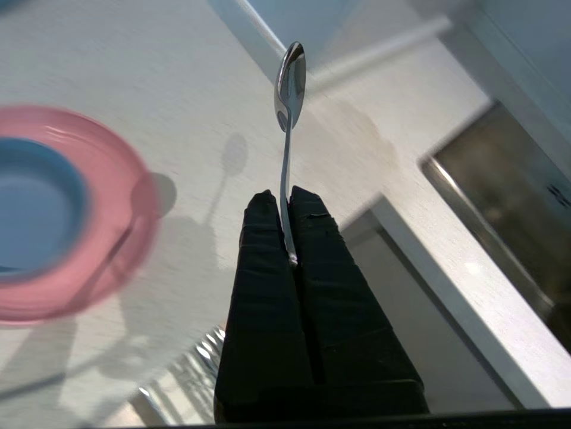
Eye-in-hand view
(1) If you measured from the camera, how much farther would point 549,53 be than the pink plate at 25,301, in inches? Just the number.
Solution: 21.6
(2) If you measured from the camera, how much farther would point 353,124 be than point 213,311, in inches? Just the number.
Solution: 8.0
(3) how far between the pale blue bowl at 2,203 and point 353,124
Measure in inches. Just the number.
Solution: 17.4
